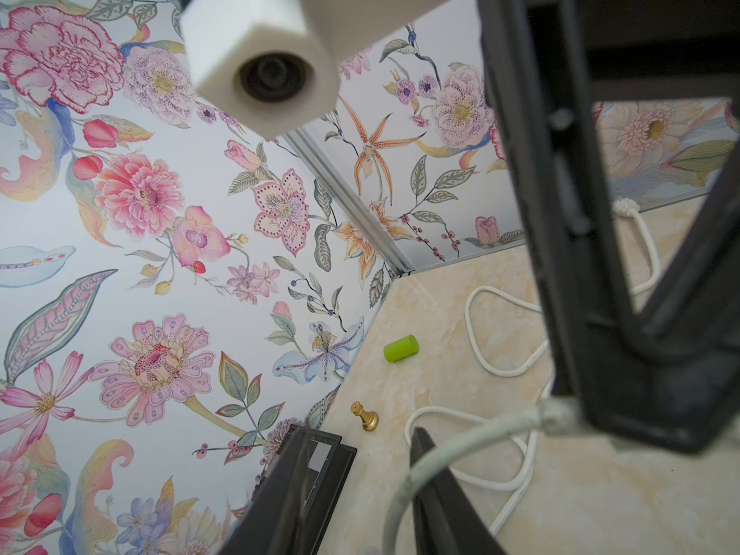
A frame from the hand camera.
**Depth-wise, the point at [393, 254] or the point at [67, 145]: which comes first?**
the point at [67, 145]

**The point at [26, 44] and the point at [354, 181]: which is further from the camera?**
the point at [354, 181]

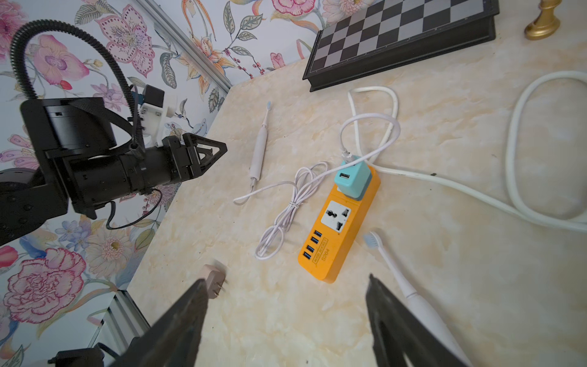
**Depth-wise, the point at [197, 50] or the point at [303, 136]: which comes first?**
the point at [303, 136]

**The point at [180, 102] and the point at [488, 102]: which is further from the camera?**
the point at [180, 102]

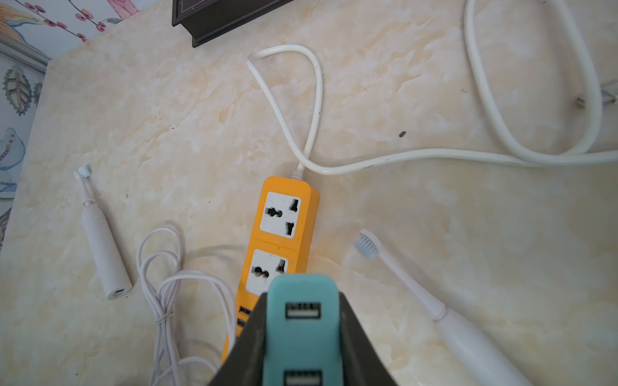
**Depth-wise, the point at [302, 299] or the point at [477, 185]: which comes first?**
the point at [302, 299]

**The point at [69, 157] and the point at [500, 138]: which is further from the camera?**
the point at [69, 157]

